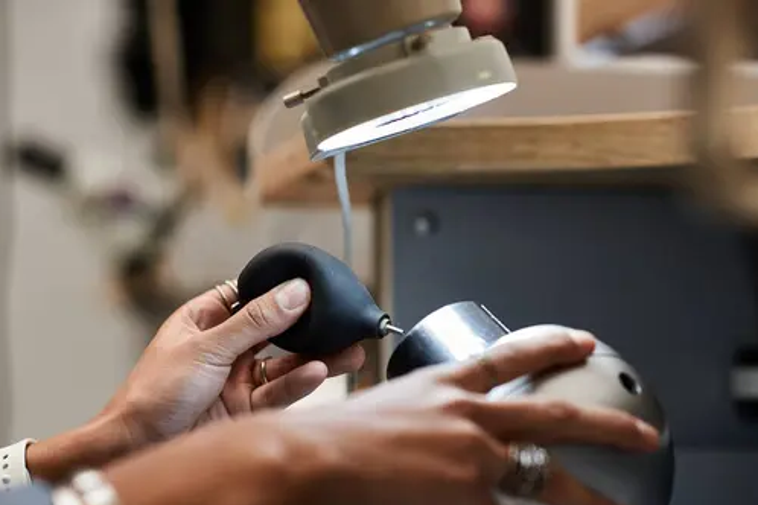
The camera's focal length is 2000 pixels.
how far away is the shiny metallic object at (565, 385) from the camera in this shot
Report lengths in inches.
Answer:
45.5
